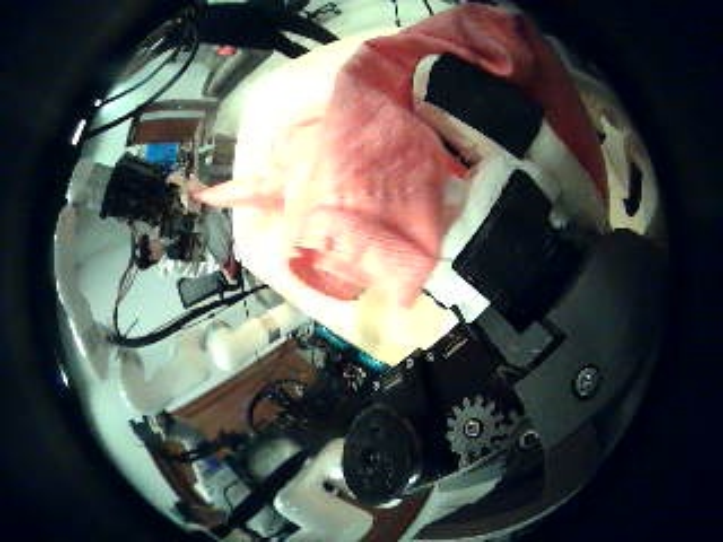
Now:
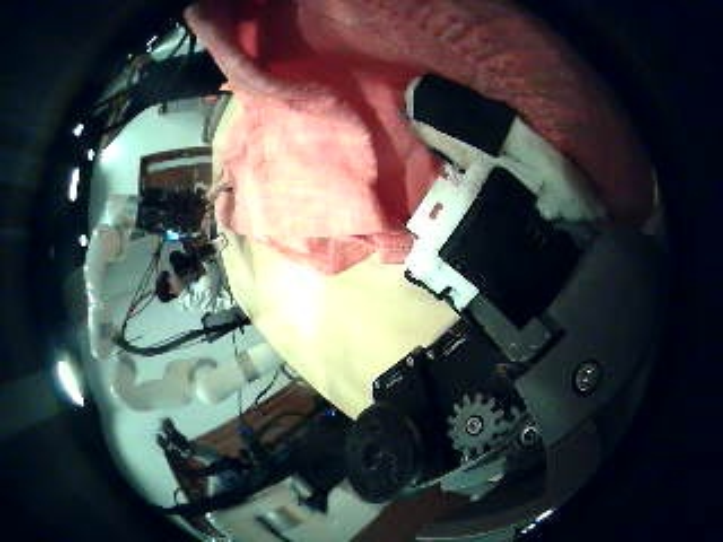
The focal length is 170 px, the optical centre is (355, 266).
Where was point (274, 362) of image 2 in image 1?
[295, 323]
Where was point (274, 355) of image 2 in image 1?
[297, 312]
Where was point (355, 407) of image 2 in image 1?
[401, 349]
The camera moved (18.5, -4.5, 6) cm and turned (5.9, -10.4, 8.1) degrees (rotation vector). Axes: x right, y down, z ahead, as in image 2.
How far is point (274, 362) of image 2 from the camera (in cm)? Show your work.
Match in image 1: (295, 323)
Lens distortion: too large to triangulate
Depth by eye ≈ 45.5 cm
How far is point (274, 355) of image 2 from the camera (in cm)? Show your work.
Match in image 1: (297, 312)
Lens distortion: too large to triangulate
Depth by eye ≈ 46.0 cm
